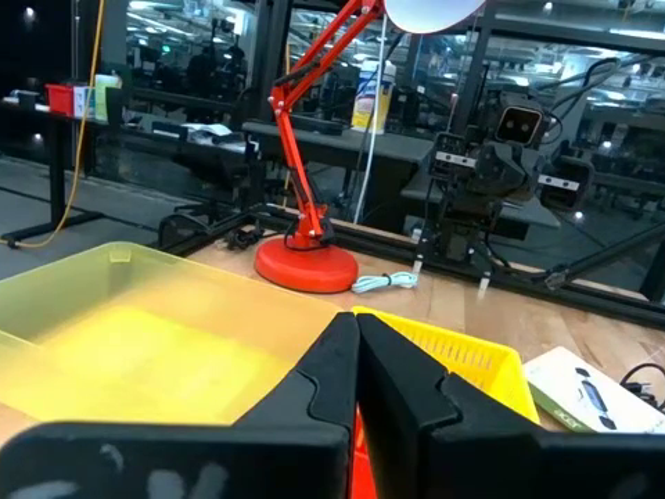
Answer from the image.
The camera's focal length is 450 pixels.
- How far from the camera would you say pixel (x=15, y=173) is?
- 365.5 centimetres
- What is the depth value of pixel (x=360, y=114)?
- 143.2 centimetres
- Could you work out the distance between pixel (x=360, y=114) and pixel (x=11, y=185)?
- 328.9 centimetres
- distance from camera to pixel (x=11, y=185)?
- 338.6 centimetres
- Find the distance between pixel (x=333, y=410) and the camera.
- 6.1 centimetres
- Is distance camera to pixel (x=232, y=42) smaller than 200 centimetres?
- no
